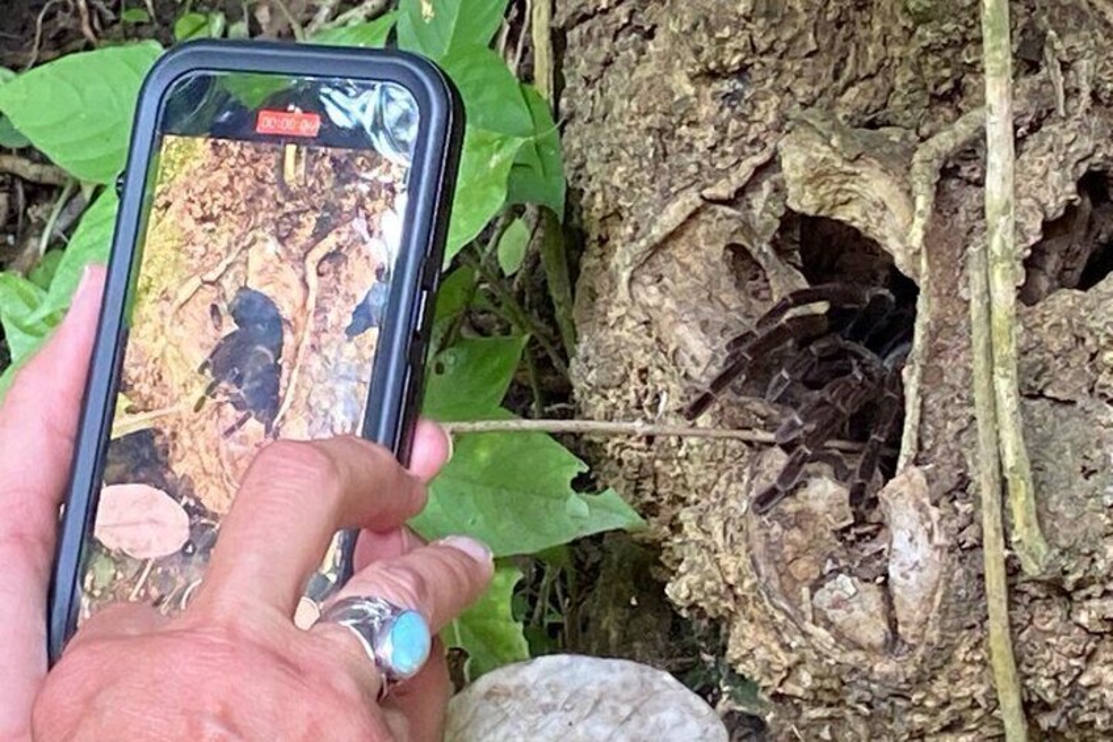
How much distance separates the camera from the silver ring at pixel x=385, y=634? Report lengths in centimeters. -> about 48.1 centimeters
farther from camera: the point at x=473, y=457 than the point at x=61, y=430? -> yes
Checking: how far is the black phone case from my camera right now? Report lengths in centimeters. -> about 56.2 centimeters
